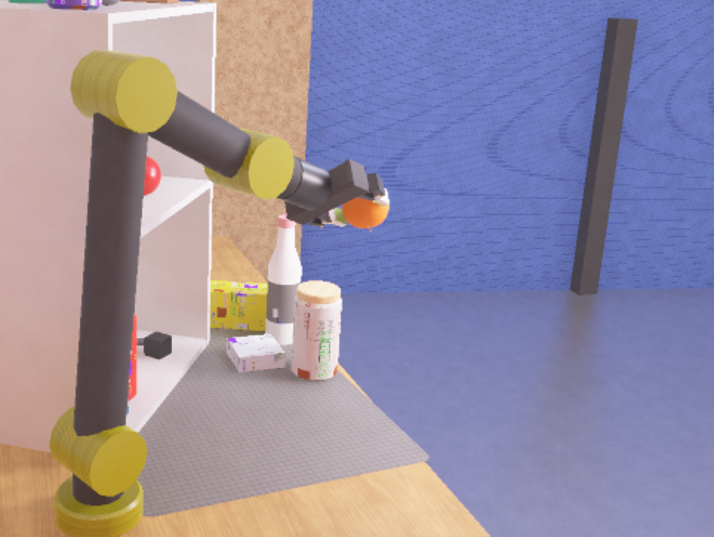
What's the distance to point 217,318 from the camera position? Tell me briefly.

Roughly 5.3 feet.

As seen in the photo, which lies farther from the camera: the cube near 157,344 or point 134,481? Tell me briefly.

Farther: the cube near 157,344

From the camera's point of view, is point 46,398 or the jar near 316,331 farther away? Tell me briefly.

Farther: the jar near 316,331

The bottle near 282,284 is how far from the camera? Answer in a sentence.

It's roughly 5.1 feet from the lens.

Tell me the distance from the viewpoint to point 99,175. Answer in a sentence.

The depth is 3.0 feet.

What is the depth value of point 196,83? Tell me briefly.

Roughly 4.6 feet.

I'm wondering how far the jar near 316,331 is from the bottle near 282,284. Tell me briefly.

About 0.5 feet.

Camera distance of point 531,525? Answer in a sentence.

It's roughly 8.0 feet from the lens.

